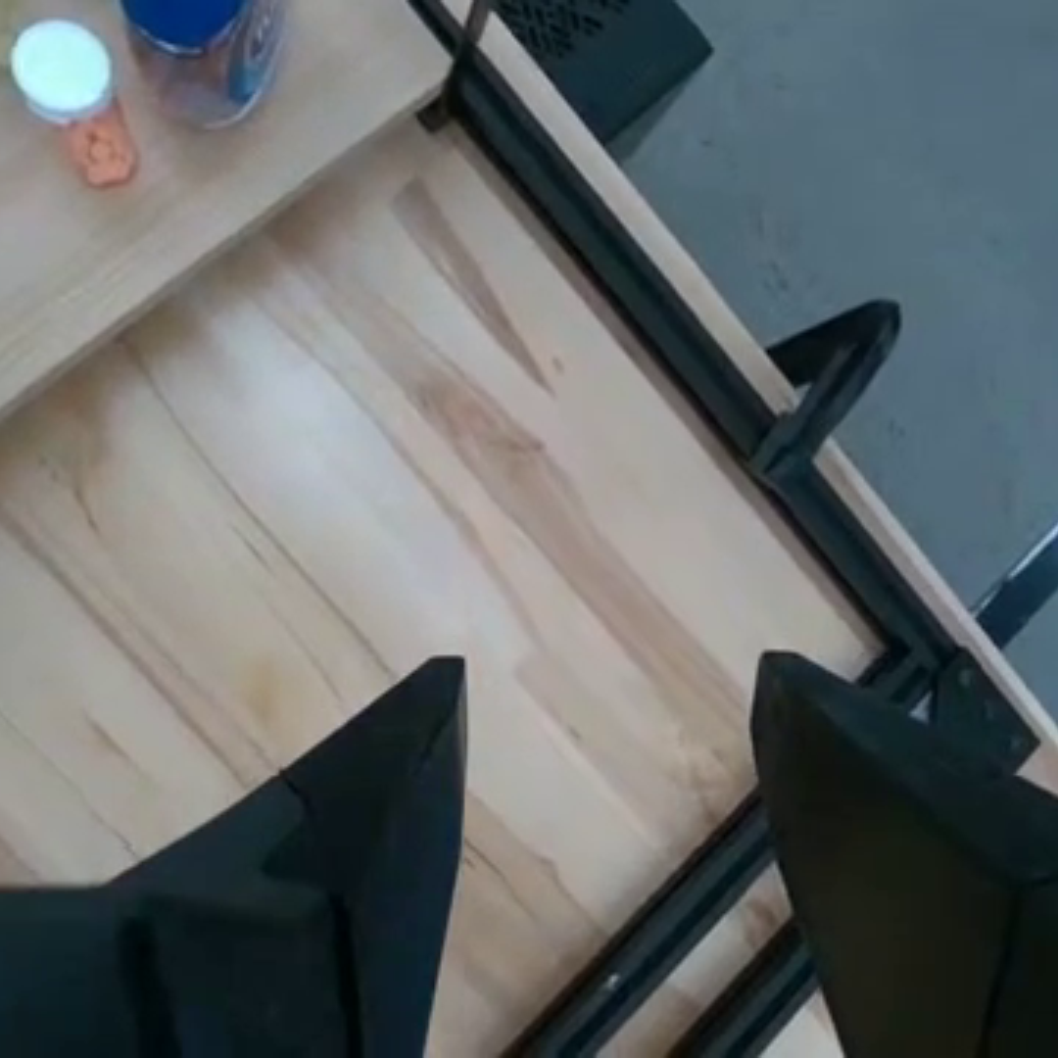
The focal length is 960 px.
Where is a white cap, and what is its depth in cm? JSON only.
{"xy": [57, 60], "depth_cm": 27.1}
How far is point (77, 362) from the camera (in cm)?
33.6
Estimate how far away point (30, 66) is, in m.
0.269
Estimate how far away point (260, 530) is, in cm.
38.2
